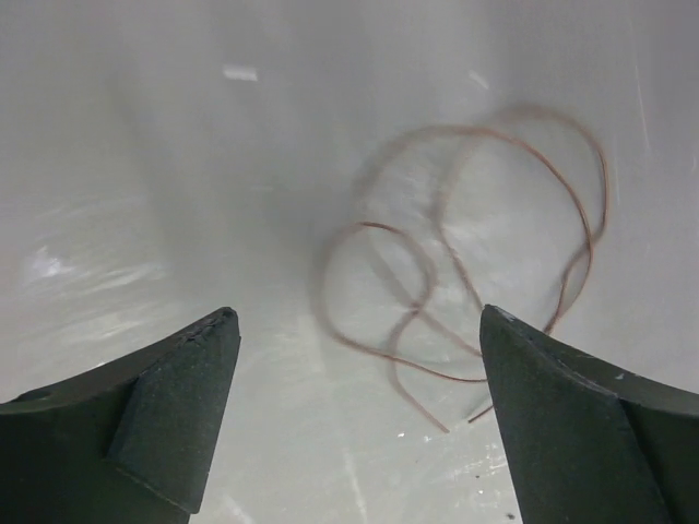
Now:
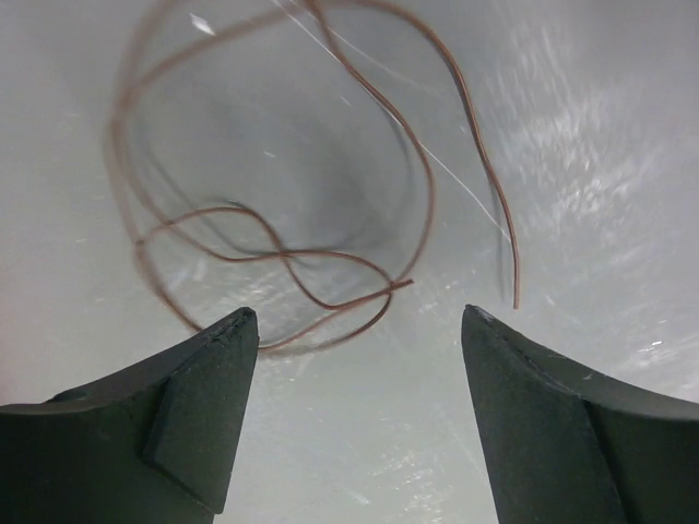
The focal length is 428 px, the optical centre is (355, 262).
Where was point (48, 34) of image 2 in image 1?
[102, 30]
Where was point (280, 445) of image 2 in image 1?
hidden
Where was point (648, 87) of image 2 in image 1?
[536, 221]
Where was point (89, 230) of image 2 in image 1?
[65, 206]
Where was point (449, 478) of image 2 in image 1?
[332, 503]
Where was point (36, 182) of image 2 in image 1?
[26, 147]
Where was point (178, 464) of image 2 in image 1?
on the gripper
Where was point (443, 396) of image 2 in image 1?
[347, 425]
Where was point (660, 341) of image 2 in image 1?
hidden
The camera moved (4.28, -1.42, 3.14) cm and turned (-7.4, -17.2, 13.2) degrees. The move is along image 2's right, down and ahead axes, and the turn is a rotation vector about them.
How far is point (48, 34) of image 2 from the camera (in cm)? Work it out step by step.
In image 1: (102, 30)
Lens distortion: small
Corrected for the turn = (102, 30) rotated by (7.4, 17.2, -13.2) degrees = (195, 39)
Disparity in x = 195 - 48 = 147 px
Pixels from centre = 195 - 355 = -160 px
Depth = (focal length * move right - pixels from centre * move ahead) / disparity = (428 * 4.28 - (-160) * 3.14) / 147 = (1831.84 - (-502.4)) / 147 = 2334.24 / 147 = 15.9 cm
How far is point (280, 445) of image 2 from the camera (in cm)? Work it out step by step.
In image 1: hidden, so can't triangulate
Depth by eye ≈ 22.5 cm
